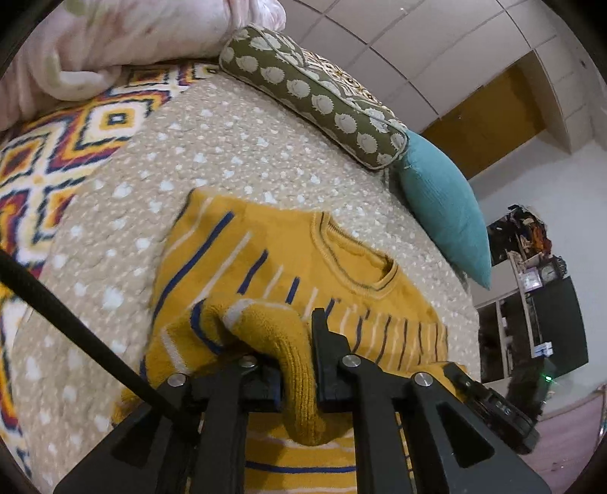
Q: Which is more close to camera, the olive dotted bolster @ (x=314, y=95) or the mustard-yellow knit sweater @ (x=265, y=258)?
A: the mustard-yellow knit sweater
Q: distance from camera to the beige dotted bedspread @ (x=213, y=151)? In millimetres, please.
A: 237 millimeters
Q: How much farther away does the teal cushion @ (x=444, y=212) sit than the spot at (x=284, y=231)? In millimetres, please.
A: 179 millimeters
